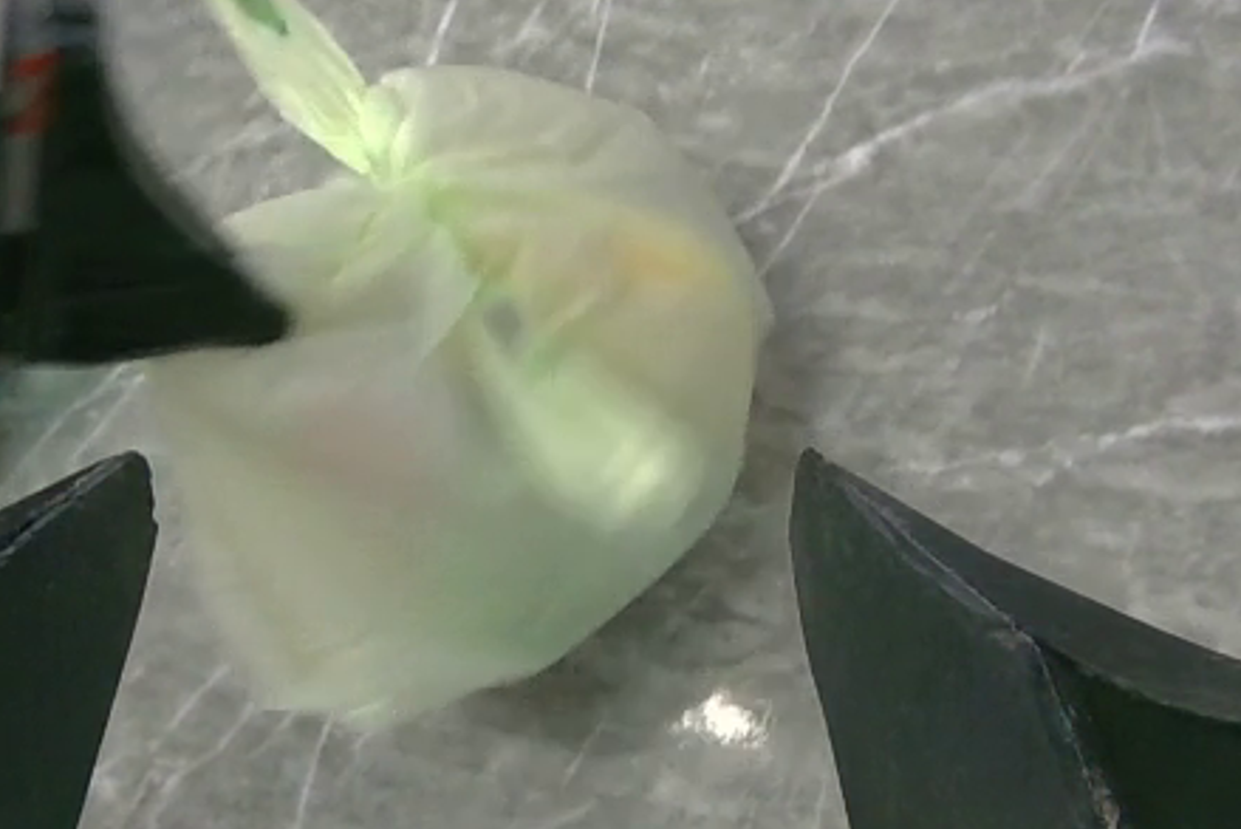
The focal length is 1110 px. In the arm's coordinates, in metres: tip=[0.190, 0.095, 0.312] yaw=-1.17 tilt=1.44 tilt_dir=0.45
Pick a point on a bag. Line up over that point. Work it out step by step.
Bag: at (493, 431)
Going straight down, the gripper lands at: (820, 822)
Error right in the image: about -0.073 m
Error up in the image: about 0.108 m
Image right, in the arm's axes = (cos(yaw), sin(yaw)) = (cos(-1.17), sin(-1.17)) = (0.390, -0.921)
Image up, in the arm's axes = (-sin(yaw), cos(yaw)) = (0.921, 0.390)
Move = error right * image right + error up * image up = -0.073 * (0.390, -0.921) + 0.108 * (0.921, 0.390) = (0.071, 0.109) m
New position = tip + move = (0.190, 0.095) + (0.071, 0.109) = (0.261, 0.204) m
Length of the move = sqrt(0.071^2 + 0.109^2) = 0.130 m
Lined up to begin with (within 0.02 m)? 0.130 >= 0.02, so no
